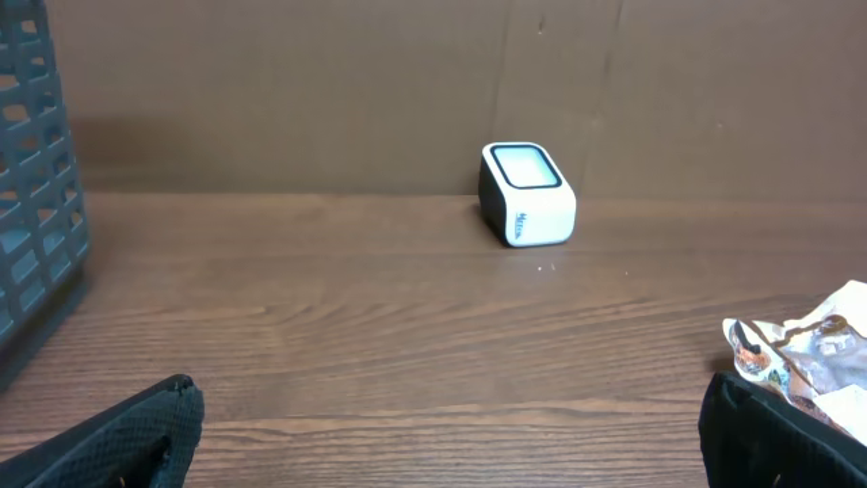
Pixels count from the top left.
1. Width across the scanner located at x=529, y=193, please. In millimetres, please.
117 mm
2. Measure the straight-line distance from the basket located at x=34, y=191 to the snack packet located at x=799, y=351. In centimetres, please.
58.1 cm
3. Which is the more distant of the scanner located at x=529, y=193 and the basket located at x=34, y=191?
the scanner
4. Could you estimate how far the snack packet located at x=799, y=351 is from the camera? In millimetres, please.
342 mm
